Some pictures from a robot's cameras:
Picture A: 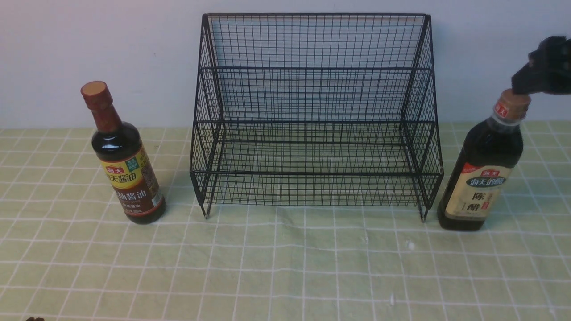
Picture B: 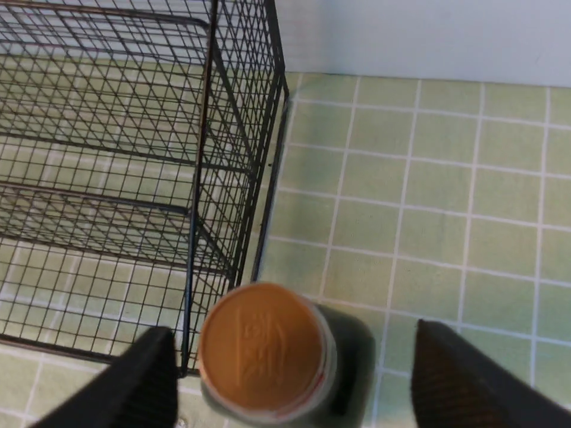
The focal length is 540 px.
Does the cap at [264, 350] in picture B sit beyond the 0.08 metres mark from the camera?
Yep.
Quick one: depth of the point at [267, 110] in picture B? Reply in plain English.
The distance between the lens and the point at [267, 110] in picture B is 0.403 metres.
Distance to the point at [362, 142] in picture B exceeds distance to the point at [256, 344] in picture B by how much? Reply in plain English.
The additional distance from the camera to the point at [362, 142] in picture B, beyond the point at [256, 344] in picture B, is 0.300 metres.
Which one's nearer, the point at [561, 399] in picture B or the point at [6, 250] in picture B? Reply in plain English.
Comparing the point at [561, 399] in picture B and the point at [6, 250] in picture B, the smaller distance from the camera belongs to the point at [561, 399] in picture B.
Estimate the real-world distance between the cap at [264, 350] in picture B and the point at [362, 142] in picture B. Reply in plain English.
The estimated distance from the point at [362, 142] in picture B to the cap at [264, 350] in picture B is 0.322 metres.
